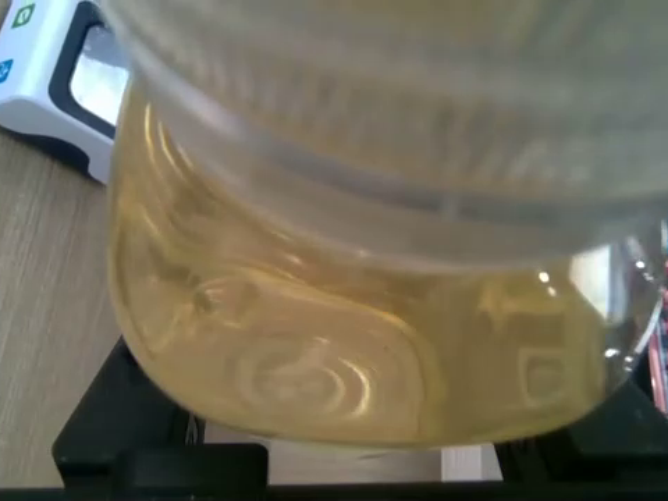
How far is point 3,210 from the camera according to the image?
274 millimetres

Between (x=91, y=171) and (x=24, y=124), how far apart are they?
0.059 metres

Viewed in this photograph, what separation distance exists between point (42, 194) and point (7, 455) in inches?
6.78

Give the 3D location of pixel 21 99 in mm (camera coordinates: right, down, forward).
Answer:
(-179, -87, 244)

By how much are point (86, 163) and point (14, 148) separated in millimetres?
45

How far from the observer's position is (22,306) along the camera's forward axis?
0.282 m

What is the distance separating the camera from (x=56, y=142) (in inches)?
11.17

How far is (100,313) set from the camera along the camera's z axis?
0.331 m

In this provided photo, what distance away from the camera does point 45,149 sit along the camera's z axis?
29.2 cm

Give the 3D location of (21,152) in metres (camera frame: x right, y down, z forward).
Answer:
(-0.210, -0.066, 0.286)

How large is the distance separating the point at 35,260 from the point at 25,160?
0.224ft

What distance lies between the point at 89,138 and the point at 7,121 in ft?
0.162

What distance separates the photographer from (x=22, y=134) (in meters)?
0.275

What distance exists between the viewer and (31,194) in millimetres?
291

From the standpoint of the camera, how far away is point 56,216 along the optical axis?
12.10 inches

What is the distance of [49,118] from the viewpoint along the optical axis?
25.9 cm

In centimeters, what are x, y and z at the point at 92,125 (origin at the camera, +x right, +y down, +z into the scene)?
(-15.2, -7.9, 27.3)

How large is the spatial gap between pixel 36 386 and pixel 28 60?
208 millimetres
